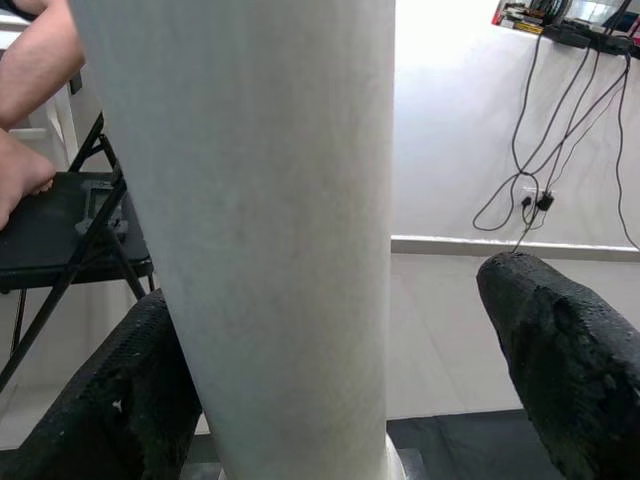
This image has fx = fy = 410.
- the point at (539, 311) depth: 7.2 centimetres
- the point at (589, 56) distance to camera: 114.3 centimetres
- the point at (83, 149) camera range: 88.8 centimetres
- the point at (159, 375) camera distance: 6.6 centimetres
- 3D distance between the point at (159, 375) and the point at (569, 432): 6.8 centimetres
